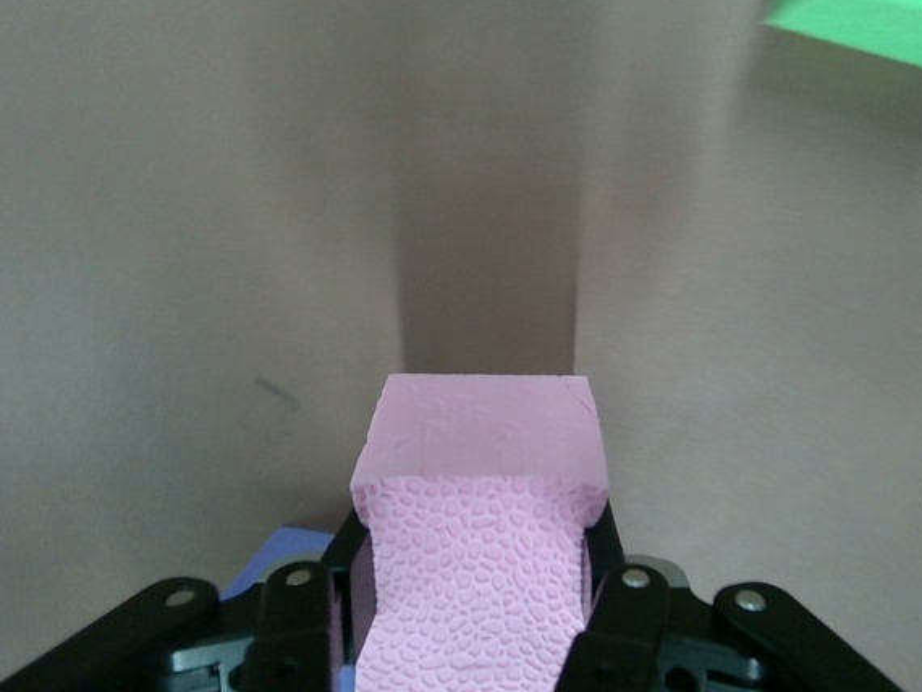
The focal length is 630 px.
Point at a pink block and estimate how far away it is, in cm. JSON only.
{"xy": [479, 481], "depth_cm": 13.4}
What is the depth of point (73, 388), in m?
0.258
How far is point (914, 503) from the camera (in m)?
0.219
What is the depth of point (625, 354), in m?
0.219
